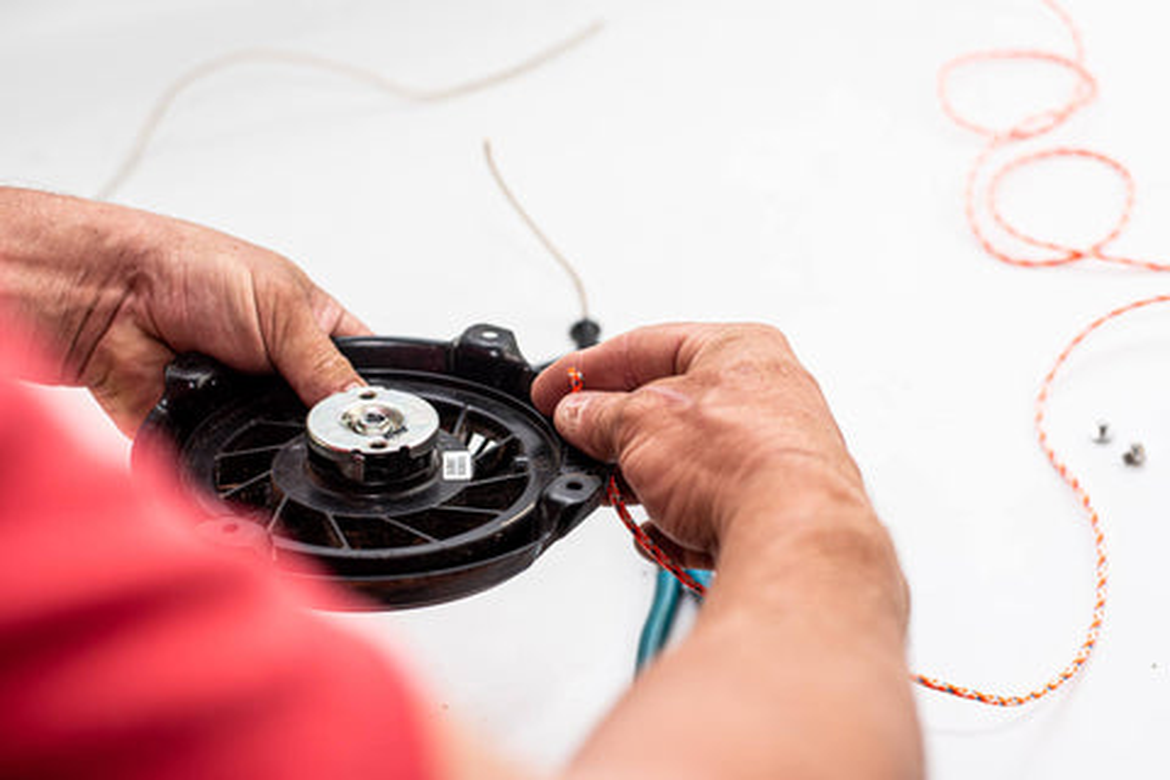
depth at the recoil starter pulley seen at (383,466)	78.5 cm
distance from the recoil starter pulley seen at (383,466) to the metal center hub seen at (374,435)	1.3 cm
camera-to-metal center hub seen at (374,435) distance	78.8 cm
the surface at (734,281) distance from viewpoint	110.5 cm
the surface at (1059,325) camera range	106.6 cm
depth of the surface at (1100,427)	97.4 cm
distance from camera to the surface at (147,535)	50.7 cm
